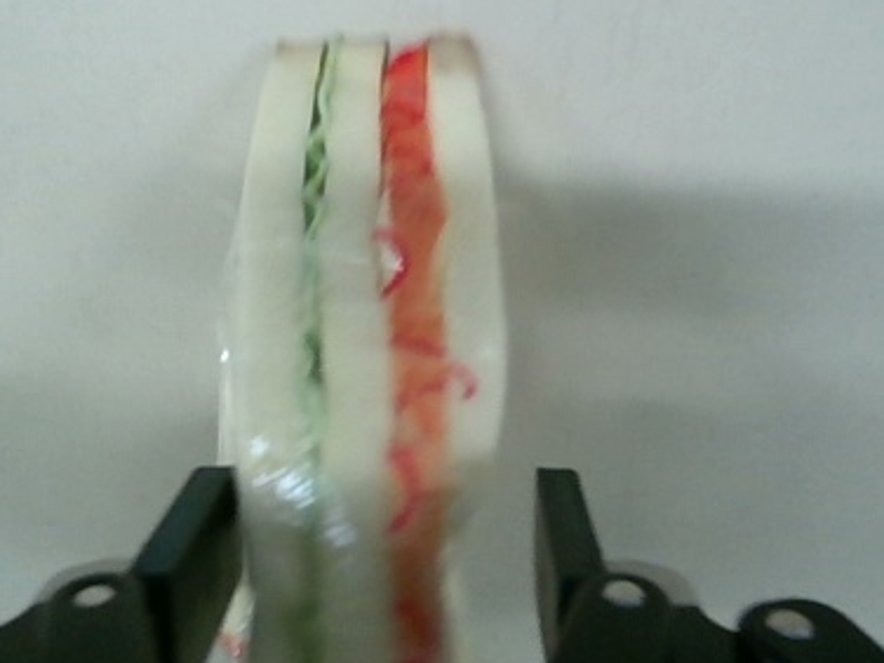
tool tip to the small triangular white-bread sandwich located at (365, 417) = 3.0 cm
